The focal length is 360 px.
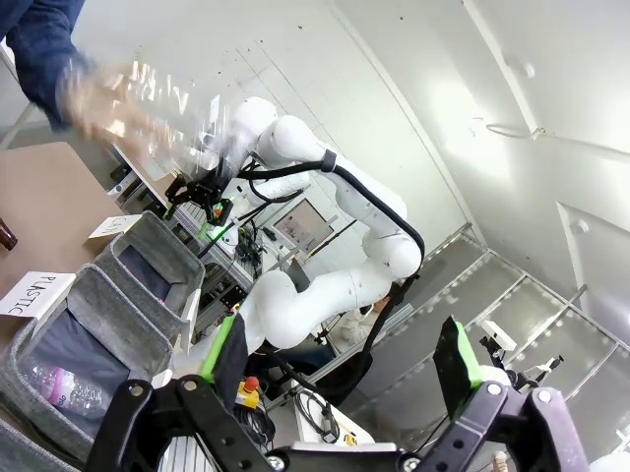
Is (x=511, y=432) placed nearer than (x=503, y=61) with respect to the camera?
Yes

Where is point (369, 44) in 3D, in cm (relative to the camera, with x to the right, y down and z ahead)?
(58.2, -209.5, 338.3)

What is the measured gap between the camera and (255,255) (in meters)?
2.353

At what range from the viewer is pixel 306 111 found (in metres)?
3.384

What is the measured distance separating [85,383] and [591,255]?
3193 mm

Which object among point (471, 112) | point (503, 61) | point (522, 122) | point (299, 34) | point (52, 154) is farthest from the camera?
point (299, 34)

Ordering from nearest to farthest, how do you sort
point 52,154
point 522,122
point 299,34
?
point 52,154, point 522,122, point 299,34

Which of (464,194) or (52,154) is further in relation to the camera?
(464,194)

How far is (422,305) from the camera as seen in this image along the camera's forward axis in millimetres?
3492

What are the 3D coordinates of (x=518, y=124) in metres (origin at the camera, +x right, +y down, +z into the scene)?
(1.561, -0.898, 2.336)

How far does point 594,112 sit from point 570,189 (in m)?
0.741

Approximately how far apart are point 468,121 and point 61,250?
317.9 cm

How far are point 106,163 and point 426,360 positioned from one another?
337.7cm

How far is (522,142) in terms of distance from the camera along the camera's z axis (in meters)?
2.409

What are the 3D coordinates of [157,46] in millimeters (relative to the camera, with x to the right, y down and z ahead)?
(-1514, -1879, 2859)

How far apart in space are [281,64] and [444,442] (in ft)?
11.832

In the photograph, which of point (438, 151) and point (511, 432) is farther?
point (438, 151)

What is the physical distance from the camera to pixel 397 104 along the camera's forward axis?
3.539 m

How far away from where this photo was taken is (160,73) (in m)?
2.960

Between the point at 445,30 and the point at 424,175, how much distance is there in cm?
176.2

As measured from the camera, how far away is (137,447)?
0.076m

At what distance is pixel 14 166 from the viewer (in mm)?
564

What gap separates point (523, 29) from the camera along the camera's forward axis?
168.5cm
